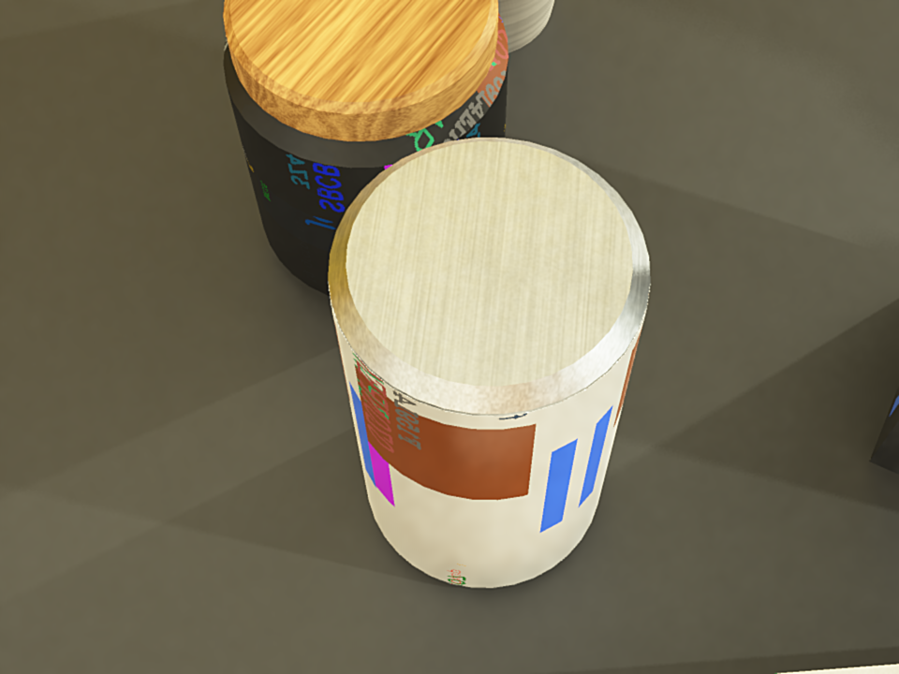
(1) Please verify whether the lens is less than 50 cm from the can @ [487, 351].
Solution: yes
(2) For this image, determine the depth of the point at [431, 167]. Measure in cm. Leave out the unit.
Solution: 27.0
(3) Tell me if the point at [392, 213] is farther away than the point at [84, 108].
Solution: no
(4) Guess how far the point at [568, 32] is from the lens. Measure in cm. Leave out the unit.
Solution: 44.4
